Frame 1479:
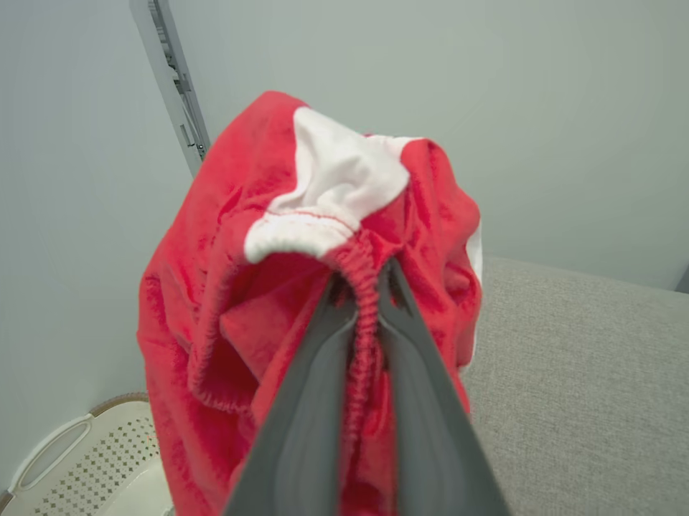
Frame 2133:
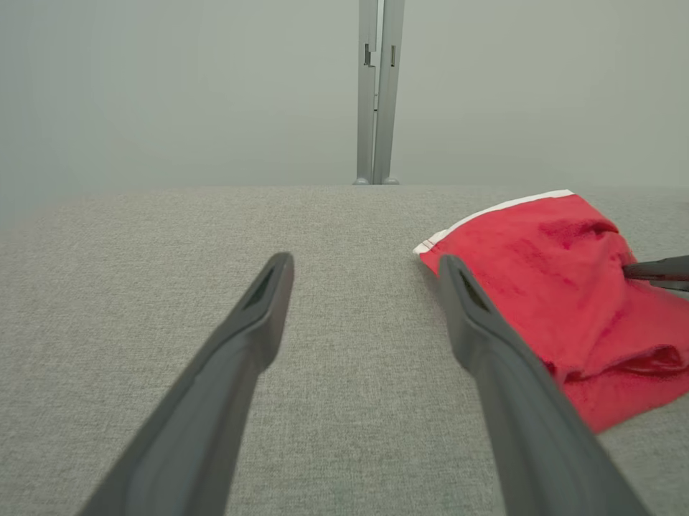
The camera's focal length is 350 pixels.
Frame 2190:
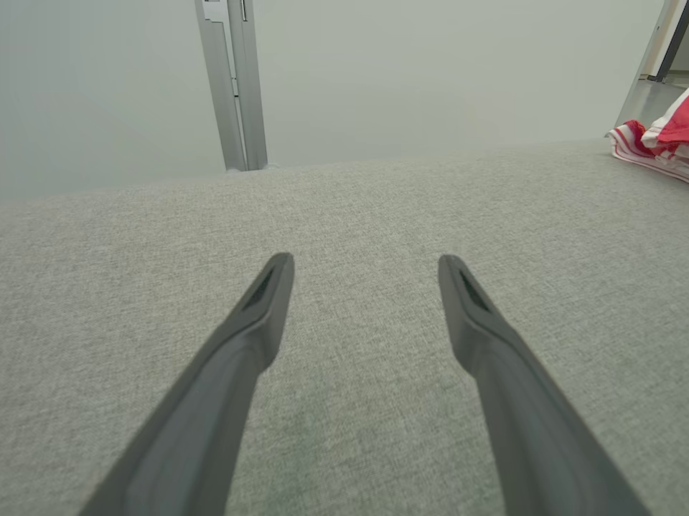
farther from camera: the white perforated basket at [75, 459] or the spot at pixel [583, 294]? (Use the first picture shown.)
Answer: the white perforated basket at [75, 459]
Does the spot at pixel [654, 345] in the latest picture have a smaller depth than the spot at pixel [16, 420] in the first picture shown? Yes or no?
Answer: yes
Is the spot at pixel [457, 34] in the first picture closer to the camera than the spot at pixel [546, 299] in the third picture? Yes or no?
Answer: no
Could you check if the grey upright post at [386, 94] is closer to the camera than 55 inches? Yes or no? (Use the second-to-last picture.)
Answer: yes
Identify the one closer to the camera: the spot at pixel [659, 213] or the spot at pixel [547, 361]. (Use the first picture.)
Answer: the spot at pixel [547, 361]
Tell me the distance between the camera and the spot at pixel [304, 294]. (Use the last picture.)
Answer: 6.8 inches
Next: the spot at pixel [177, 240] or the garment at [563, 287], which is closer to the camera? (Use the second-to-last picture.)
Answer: the garment at [563, 287]
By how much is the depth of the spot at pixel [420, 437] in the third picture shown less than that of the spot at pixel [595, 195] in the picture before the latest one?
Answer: 11.8 inches
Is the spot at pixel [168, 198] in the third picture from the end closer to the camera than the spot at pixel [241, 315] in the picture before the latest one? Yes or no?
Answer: no
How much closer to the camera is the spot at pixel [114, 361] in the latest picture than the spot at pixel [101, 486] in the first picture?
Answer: 15.6 inches
